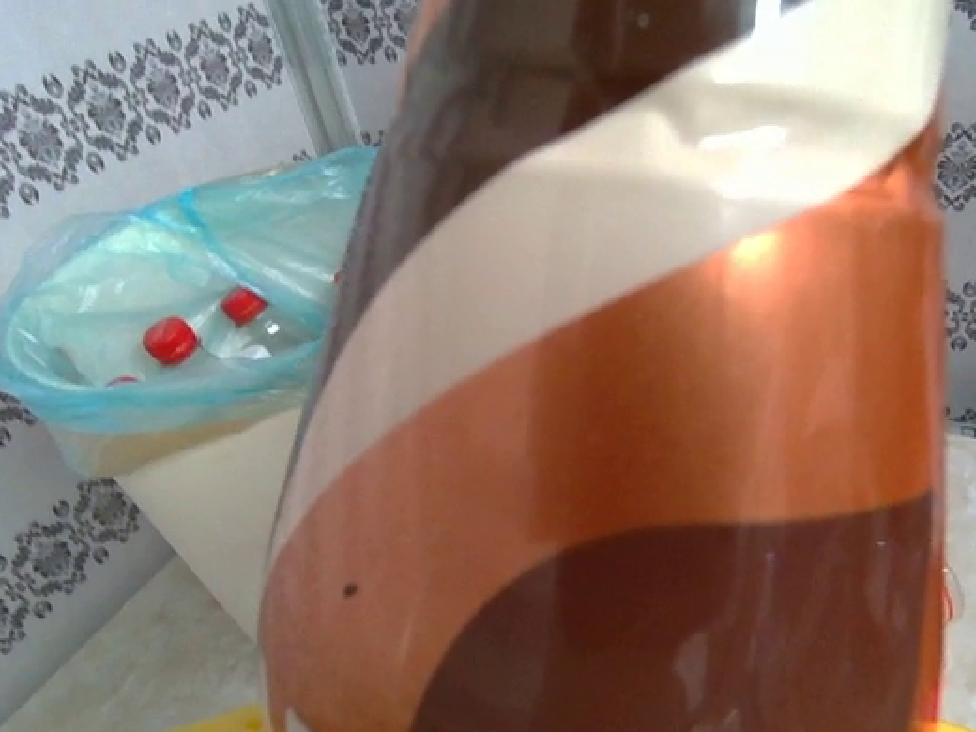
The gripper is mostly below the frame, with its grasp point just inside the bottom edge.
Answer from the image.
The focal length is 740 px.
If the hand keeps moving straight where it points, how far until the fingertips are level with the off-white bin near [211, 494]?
About 24.2 cm, forward only.
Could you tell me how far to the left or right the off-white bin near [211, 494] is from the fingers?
Something like 17.2 cm left.
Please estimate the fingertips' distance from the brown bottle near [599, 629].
Roughly 5.0 cm.
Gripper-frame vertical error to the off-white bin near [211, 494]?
It's 10.3 cm down in the gripper's frame.
